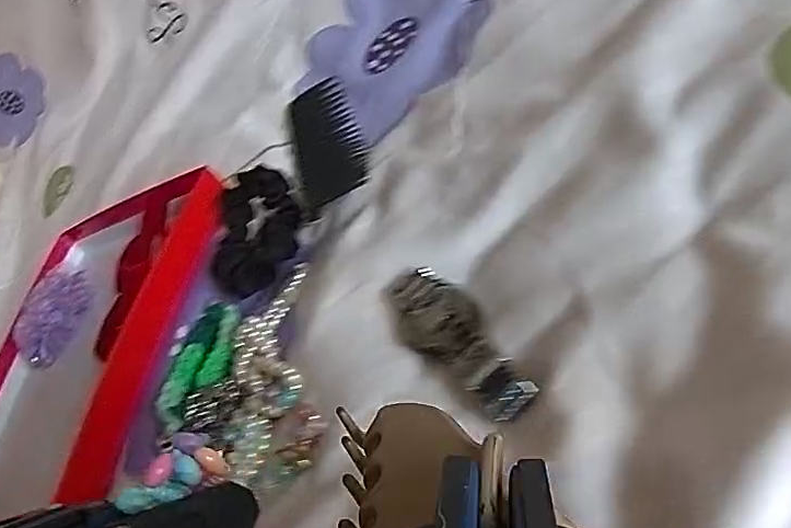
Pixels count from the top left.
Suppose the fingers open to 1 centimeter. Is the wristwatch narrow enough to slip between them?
no
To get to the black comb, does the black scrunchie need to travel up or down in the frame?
up
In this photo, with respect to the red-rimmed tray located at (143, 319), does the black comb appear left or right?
right
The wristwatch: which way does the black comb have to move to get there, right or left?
right
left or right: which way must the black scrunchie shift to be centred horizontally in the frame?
right
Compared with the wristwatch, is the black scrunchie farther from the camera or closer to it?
farther
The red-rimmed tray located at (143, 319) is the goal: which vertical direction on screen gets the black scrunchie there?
down
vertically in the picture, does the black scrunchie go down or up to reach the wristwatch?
down
